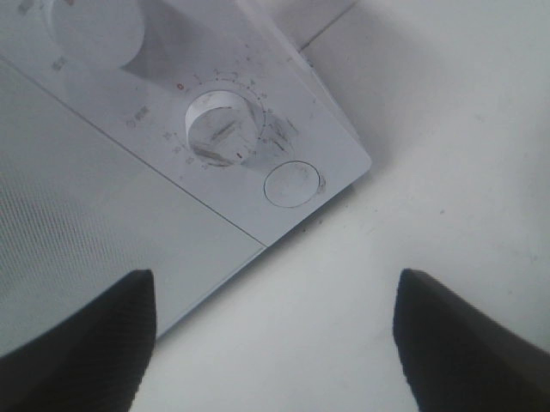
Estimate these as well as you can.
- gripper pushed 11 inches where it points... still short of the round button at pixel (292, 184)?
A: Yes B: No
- B
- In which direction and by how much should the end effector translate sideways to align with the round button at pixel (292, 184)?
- right: 0.6 inches
